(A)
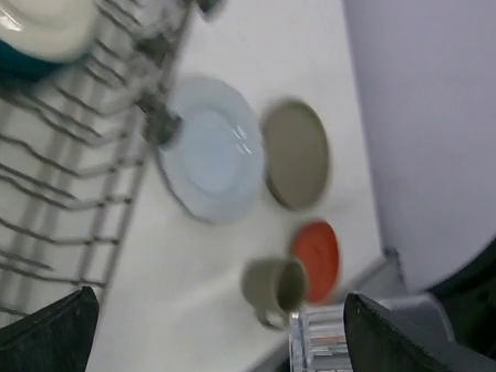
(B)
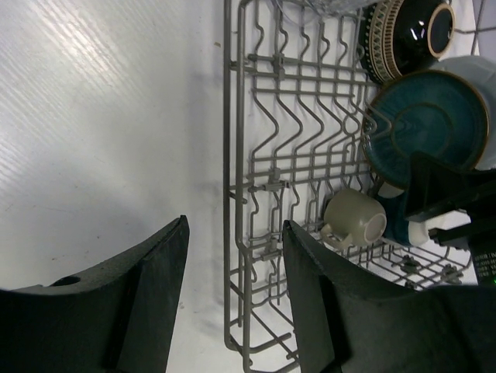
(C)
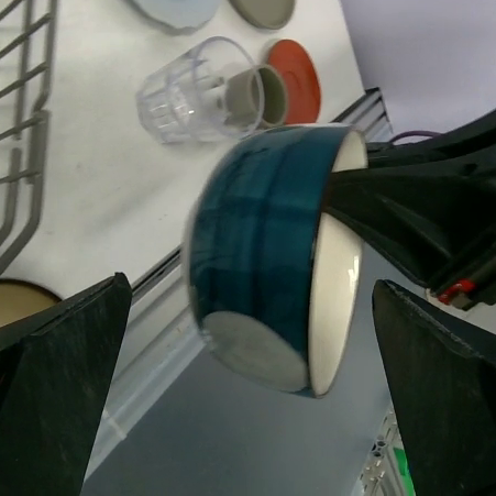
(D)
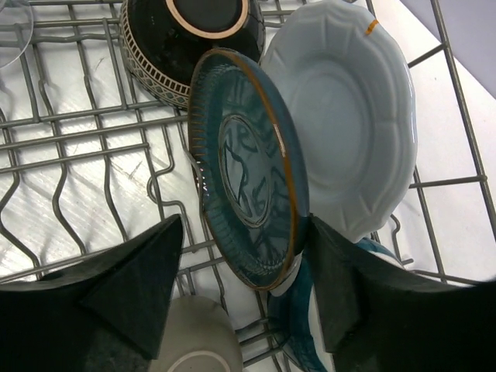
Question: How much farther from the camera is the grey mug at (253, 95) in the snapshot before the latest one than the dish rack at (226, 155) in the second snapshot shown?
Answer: 114 millimetres.

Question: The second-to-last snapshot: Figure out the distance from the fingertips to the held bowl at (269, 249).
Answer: 20 millimetres.

